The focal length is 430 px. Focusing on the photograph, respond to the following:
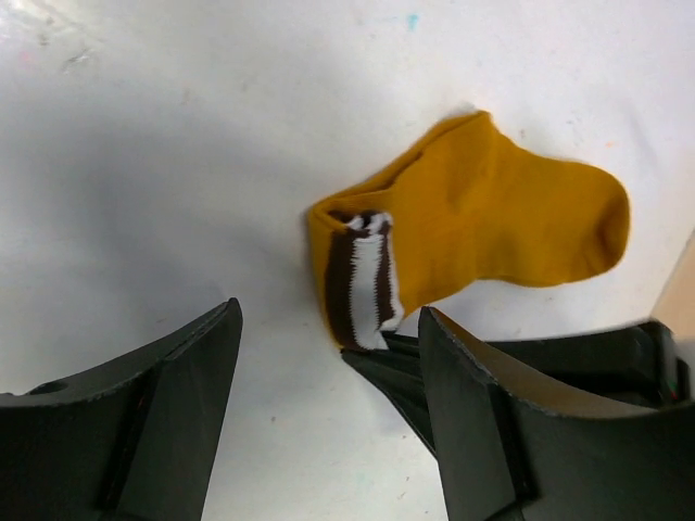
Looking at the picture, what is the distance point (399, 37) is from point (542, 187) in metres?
0.139

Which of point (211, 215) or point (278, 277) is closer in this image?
point (211, 215)

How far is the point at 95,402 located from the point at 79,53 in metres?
0.104

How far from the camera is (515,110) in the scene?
234 millimetres

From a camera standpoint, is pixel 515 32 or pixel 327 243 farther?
pixel 515 32

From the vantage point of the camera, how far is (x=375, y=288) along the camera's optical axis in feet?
0.583

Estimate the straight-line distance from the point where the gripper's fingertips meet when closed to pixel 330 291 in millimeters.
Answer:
32

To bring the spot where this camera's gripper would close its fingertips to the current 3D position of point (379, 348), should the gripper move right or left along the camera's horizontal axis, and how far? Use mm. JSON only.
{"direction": "right", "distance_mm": 21}

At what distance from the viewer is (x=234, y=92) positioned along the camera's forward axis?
0.146 meters

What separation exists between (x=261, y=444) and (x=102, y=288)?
0.364ft

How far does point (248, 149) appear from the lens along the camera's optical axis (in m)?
0.156

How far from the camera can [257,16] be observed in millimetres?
143

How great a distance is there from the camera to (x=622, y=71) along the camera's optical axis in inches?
11.18

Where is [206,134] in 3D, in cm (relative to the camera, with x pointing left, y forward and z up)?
(4.8, 14.6, 4.5)

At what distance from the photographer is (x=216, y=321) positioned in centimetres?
12.2

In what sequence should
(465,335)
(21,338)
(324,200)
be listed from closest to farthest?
(465,335) < (21,338) < (324,200)

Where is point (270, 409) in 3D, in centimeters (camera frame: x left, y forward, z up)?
(3.6, 20.4, -7.0)

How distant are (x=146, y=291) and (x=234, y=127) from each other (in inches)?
2.61

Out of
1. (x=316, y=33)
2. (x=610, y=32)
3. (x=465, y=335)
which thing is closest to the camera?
(x=465, y=335)

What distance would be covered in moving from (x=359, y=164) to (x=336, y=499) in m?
0.201

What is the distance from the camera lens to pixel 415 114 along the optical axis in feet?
0.640

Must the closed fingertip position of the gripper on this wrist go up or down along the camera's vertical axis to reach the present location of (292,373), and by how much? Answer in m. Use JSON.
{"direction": "down", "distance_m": 0.035}

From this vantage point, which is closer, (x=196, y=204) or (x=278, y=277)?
(x=196, y=204)

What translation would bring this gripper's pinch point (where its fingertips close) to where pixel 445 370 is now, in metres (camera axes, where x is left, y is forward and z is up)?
(-0.031, -0.043, -0.009)

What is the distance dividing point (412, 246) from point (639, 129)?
0.242 meters

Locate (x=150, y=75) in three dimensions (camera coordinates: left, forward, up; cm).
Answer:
(6.1, 13.1, 5.8)

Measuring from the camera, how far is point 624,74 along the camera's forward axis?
28.7cm
